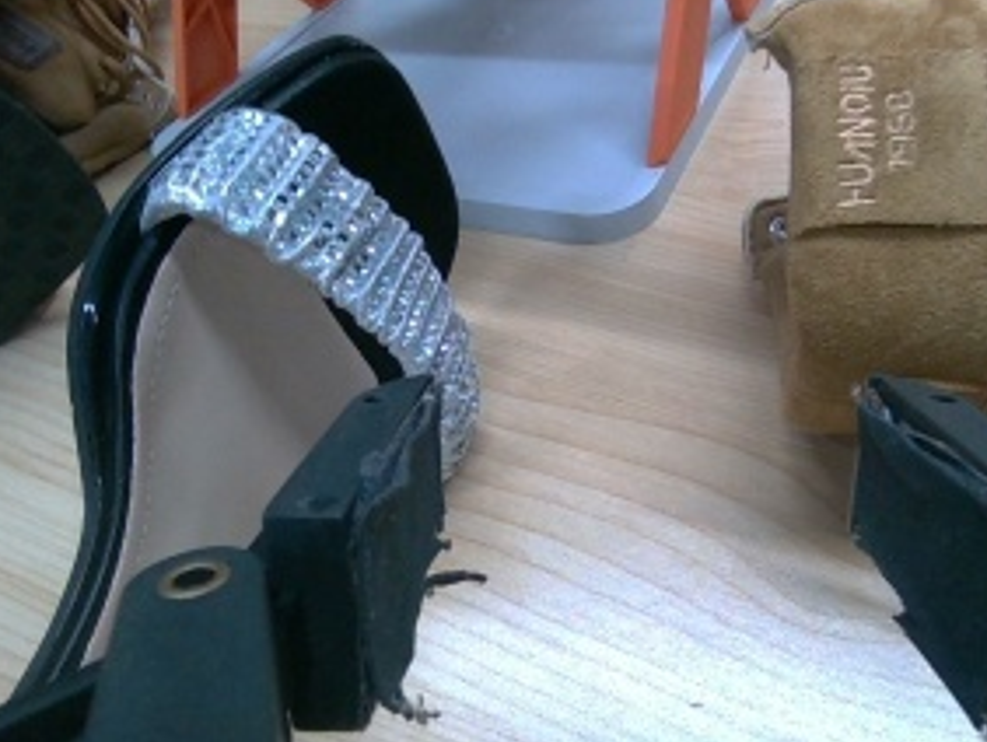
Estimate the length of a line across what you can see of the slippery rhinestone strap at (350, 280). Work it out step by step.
True span ≈ 8.1 cm
Endpoints: (186, 148), (478, 383)
Span in pixels = sqrt((478 - 186)^2 + (383 - 148)^2) = 375 px
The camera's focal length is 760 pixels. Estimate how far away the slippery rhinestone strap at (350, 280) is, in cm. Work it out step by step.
Distance = focal length * true span / span in pixels = 760 * 8.1 / 375 = 16.4 cm
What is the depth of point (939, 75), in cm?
14.0
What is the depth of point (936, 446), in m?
0.085
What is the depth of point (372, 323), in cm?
15.9
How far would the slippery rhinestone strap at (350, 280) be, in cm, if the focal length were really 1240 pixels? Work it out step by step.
Distance = focal length * true span / span in pixels = 1240 * 8.1 / 375 = 26.8 cm
